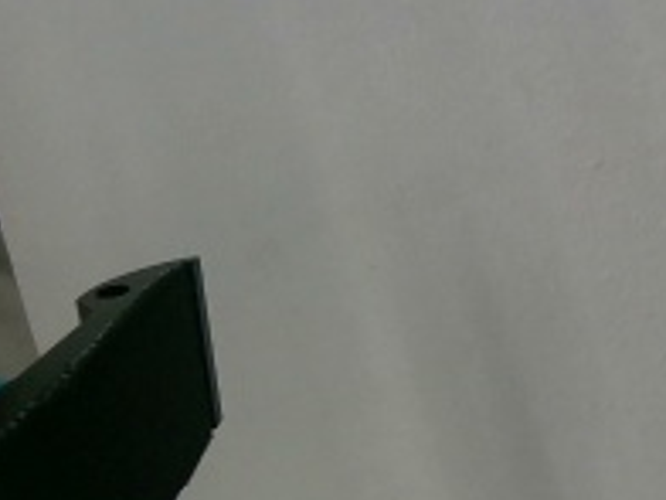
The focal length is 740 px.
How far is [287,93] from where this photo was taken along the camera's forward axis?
0.738 ft

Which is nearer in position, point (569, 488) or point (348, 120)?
point (569, 488)

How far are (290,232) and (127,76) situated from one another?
0.228 feet

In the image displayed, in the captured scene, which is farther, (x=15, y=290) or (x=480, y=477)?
(x=15, y=290)

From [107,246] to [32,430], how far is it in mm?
166

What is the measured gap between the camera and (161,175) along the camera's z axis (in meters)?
0.229

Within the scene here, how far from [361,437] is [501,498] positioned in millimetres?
42

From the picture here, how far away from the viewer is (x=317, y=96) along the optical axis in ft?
0.731

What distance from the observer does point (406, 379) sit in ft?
0.680

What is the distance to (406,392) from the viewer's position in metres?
0.207

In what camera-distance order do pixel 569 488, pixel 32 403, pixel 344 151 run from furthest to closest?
pixel 344 151, pixel 569 488, pixel 32 403

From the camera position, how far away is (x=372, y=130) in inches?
8.59

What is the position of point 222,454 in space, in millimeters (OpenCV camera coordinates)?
(-29, 56, 215)

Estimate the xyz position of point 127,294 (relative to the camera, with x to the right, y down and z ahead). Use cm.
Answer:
(-2.2, 0.5, 9.0)

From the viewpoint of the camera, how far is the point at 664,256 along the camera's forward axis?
196mm

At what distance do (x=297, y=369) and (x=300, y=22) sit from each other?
10.3cm

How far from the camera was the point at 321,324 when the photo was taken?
0.214m

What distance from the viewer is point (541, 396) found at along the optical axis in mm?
199

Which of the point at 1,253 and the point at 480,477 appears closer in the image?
the point at 480,477

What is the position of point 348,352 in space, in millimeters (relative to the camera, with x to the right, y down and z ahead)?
(5, 29, 211)

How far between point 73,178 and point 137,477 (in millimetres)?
165

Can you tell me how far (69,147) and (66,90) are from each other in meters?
0.018

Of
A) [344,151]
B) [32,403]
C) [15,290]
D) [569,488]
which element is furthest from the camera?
[15,290]
